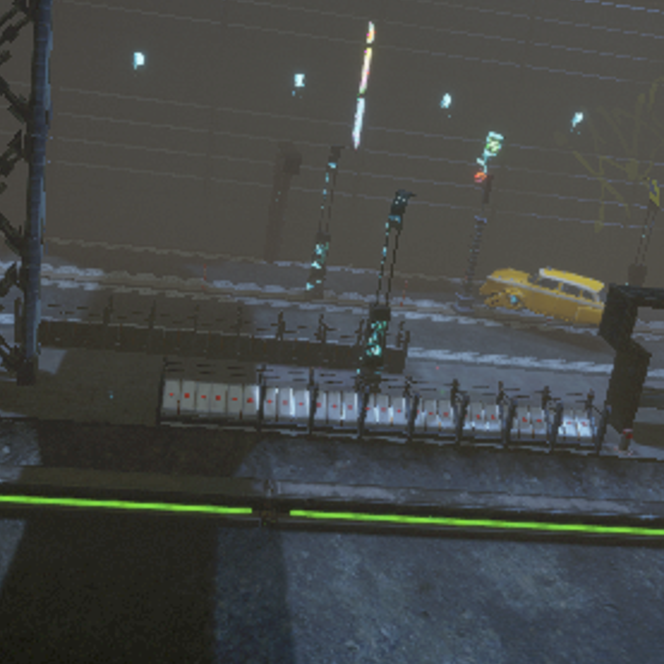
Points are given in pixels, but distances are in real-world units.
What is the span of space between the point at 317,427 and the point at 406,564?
12.3 ft

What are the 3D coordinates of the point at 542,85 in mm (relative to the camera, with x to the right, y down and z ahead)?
(8532, -10107, 30390)

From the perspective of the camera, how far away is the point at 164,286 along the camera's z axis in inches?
1044

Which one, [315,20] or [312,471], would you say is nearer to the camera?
[312,471]

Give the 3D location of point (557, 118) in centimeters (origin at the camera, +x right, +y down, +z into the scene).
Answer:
(931, -895, 3121)

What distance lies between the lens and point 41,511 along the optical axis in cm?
1575

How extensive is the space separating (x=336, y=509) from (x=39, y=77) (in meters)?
11.2

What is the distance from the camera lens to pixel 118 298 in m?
24.9

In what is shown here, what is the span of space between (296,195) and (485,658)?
2048 cm

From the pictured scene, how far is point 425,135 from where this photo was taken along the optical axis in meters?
30.5

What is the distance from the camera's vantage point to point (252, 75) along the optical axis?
28930 mm

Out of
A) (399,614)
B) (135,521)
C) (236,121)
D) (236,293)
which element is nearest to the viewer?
(399,614)

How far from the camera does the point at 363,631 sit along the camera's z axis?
14.3 meters

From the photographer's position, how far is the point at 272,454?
59.2ft

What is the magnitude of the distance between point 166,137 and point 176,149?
64 centimetres

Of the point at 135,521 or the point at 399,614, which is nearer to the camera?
the point at 399,614

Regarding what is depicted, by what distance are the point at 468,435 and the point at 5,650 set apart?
1097 cm

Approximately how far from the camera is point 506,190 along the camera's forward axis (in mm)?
31904

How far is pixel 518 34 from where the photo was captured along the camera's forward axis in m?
29.5

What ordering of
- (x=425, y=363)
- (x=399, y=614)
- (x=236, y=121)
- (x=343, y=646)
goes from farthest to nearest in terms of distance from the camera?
(x=236, y=121), (x=425, y=363), (x=399, y=614), (x=343, y=646)

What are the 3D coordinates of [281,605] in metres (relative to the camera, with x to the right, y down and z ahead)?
(-0.94, 4.88, 14.56)

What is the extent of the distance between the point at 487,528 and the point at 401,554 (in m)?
2.23
